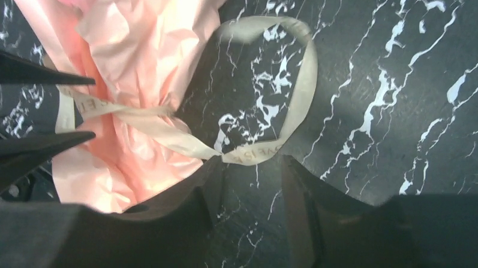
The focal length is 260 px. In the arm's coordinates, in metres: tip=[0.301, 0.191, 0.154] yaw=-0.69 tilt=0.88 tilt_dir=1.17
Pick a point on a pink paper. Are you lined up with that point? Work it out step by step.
Pink paper: at (124, 33)
Going straight down, the gripper lands at: (294, 138)
Error right in the picture ≈ -0.135 m
Error up in the picture ≈ 0.101 m
Picture right, in the arm's axes = (cos(yaw), sin(yaw)) = (cos(-0.69), sin(-0.69)) = (0.771, -0.637)
Picture up, in the arm's axes = (-sin(yaw), cos(yaw)) = (0.637, 0.771)
Move = error right × picture right + error up × picture up = -0.135 × (0.771, -0.637) + 0.101 × (0.637, 0.771) = (-0.040, 0.164) m
Target = tip + move = (0.301, 0.191) + (-0.040, 0.164) = (0.261, 0.355) m
Distance to move = √((-0.040)² + 0.164²) = 0.169 m
Lined up (within 0.02 m)? 0.169 ≥ 0.02, so no
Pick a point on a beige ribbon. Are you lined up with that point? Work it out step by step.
Beige ribbon: at (240, 31)
Going straight down, the gripper lands at: (294, 138)
Error right in the picture ≈ -0.058 m
Error up in the picture ≈ 0.119 m
Picture right, in the arm's axes = (cos(yaw), sin(yaw)) = (cos(-0.69), sin(-0.69)) = (0.771, -0.637)
Picture up, in the arm's axes = (-sin(yaw), cos(yaw)) = (0.637, 0.771)
Move = error right × picture right + error up × picture up = -0.058 × (0.771, -0.637) + 0.119 × (0.637, 0.771) = (0.031, 0.129) m
Target = tip + move = (0.301, 0.191) + (0.031, 0.129) = (0.332, 0.320) m
Distance to move = √(0.031² + 0.129²) = 0.133 m
Lined up (within 0.02 m)? 0.133 ≥ 0.02, so no
